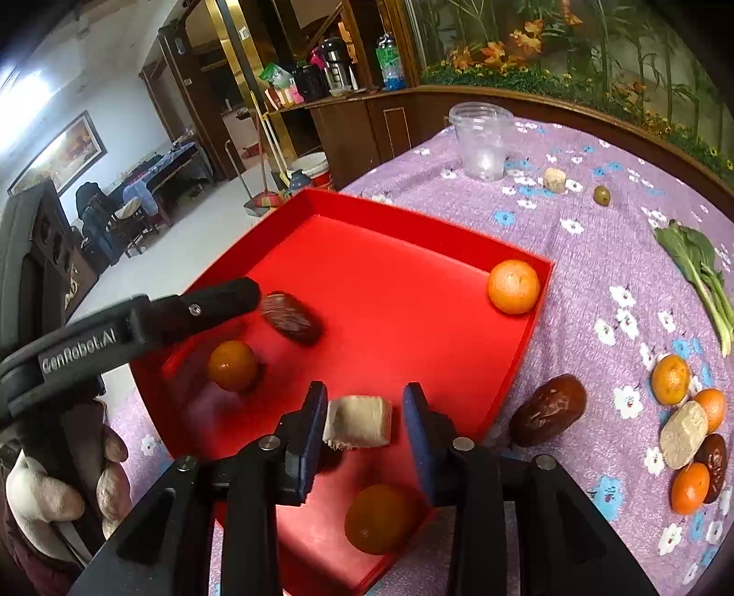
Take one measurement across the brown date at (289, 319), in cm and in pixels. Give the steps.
Physical size ~ 2.5 cm
Edges: (279, 333), (303, 304)
Size in pixels = sqrt((303 - 279)**2 + (333 - 304)**2) = 38 px
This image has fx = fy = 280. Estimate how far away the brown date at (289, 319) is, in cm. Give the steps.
Depth = focal length * physical size / size in pixels = 280 * 2.5 / 38 = 18.4 cm
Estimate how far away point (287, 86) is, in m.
1.229
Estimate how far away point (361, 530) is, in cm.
9.2
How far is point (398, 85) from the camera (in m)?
1.004
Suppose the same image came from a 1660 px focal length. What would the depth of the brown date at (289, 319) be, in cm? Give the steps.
Depth = focal length * physical size / size in pixels = 1660 * 2.5 / 38 = 109.2 cm
